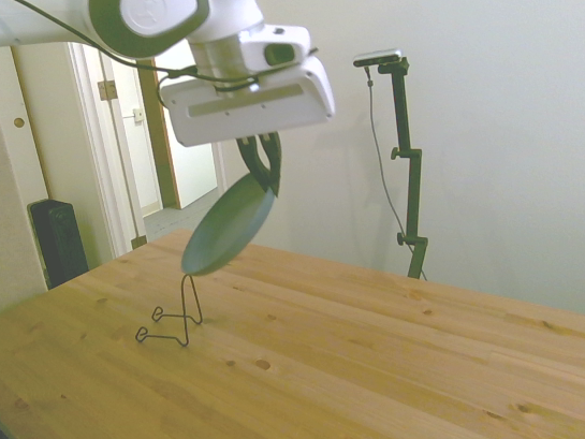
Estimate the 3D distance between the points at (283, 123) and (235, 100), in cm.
6.3
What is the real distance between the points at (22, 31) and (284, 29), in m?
0.279
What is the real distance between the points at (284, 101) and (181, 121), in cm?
13.1
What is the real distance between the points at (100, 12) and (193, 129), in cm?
18.7
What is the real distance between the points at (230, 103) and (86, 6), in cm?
18.4
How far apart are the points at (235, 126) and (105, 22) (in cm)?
19.3
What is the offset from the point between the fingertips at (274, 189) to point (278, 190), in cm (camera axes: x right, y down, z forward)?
0.5, 0.1, -1.3
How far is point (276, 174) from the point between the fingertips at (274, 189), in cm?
3.3
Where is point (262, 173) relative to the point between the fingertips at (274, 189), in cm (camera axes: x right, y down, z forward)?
-1.7, -2.1, -2.3
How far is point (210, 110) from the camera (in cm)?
50.3
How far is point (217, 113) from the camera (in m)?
0.503
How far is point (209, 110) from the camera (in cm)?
50.4
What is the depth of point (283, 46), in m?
0.431
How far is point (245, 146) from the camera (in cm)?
52.8
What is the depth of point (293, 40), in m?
0.434
